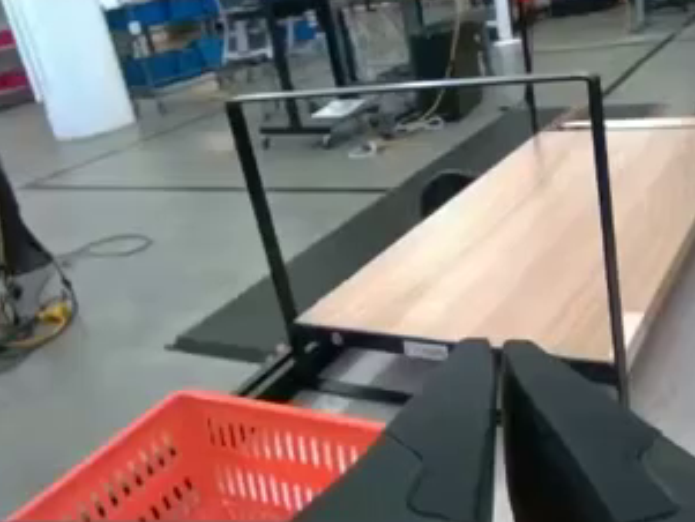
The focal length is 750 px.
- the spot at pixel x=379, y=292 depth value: 0.47 metres.
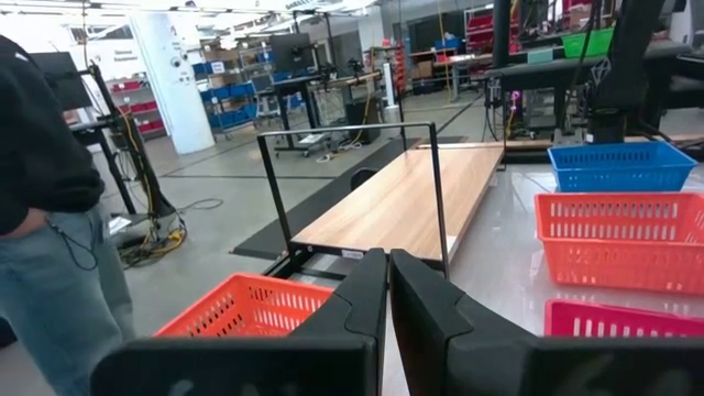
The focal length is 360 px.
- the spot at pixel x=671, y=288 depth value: 0.34 metres.
